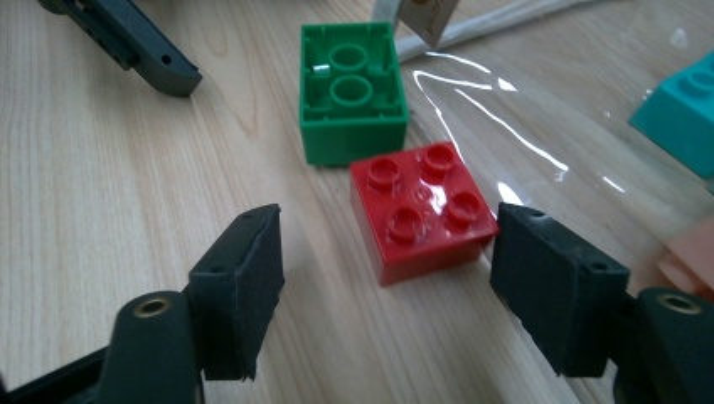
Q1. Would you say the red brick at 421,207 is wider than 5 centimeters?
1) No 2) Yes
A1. 1)

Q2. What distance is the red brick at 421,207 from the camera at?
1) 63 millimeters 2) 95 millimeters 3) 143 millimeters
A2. 2)

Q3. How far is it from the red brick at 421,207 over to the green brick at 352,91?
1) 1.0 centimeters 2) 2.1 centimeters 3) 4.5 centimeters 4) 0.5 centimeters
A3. 3)

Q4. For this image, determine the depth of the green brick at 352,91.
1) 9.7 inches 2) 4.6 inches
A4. 2)

